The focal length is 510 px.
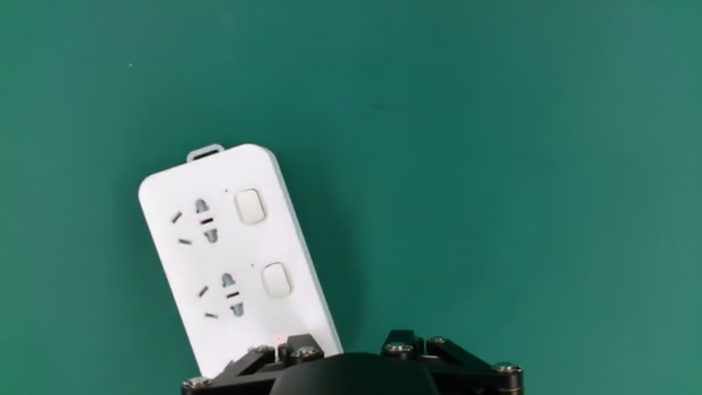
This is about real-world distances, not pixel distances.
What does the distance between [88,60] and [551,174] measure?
0.921ft

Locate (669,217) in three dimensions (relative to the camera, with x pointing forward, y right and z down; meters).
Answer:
(0.301, 0.189, 0.012)

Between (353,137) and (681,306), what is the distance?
0.220m

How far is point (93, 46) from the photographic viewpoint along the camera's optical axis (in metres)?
0.304

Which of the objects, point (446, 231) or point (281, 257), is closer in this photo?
point (281, 257)

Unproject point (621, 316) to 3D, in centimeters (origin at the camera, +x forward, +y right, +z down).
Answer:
(30.1, 16.1, 7.1)

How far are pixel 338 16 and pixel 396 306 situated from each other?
17.5cm

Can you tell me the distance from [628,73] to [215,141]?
247 millimetres

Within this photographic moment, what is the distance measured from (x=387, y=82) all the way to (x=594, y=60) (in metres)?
0.122

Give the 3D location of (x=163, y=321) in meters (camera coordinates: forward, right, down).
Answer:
(0.305, -0.112, 0.074)

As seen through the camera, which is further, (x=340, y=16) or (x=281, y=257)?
(x=340, y=16)

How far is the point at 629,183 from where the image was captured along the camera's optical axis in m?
0.301

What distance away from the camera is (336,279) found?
304mm

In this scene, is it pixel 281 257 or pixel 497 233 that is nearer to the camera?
pixel 281 257

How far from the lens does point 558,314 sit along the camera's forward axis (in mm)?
302

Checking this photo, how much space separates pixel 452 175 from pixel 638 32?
0.137 metres

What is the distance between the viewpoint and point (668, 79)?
0.300 meters

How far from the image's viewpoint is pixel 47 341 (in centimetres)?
30.6

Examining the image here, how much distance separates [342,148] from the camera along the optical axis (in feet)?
0.994

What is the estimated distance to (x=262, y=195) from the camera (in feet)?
0.905

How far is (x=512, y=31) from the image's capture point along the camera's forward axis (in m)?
0.301
